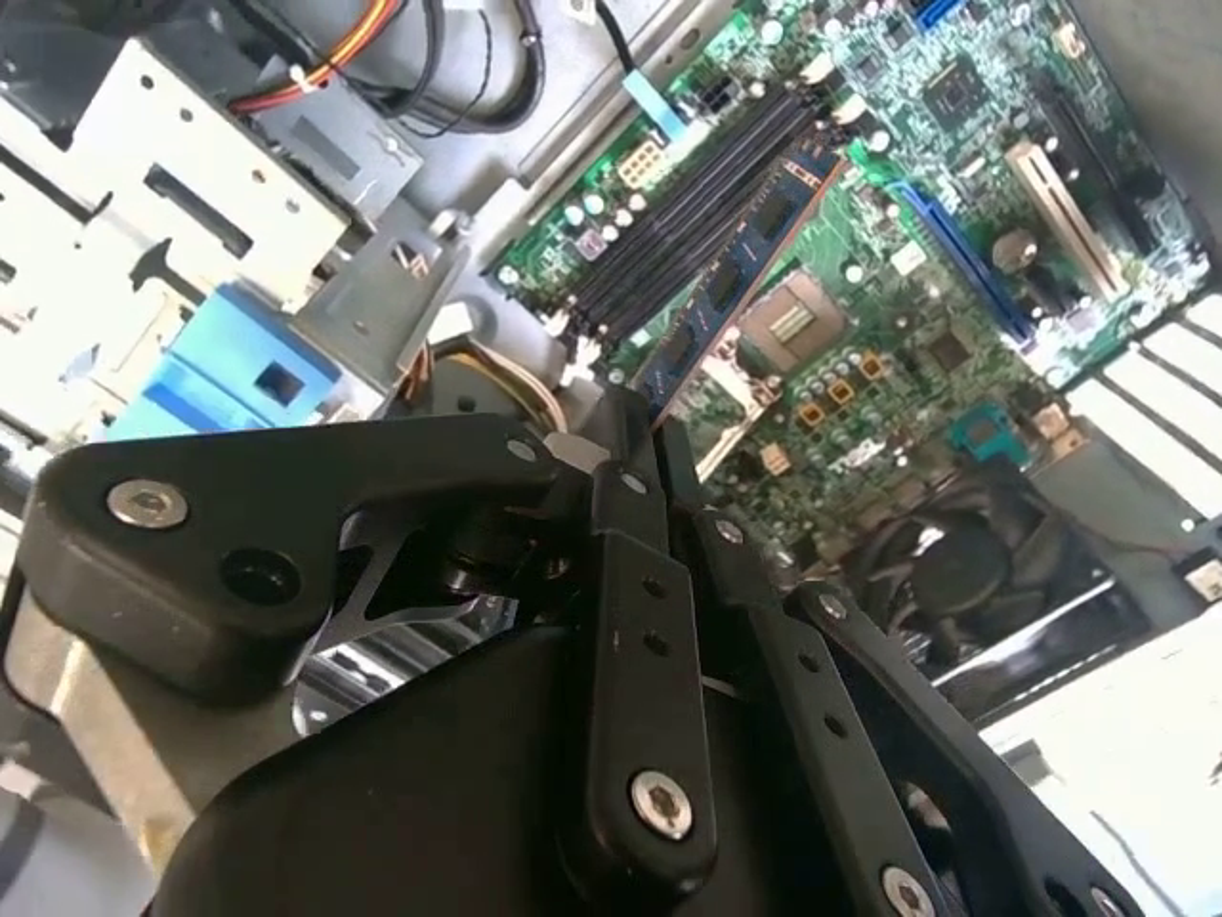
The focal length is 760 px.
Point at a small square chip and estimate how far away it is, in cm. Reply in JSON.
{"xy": [957, 94], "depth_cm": 31.3}
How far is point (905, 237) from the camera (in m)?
0.345
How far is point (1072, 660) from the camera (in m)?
0.279
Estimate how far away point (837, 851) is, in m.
0.065
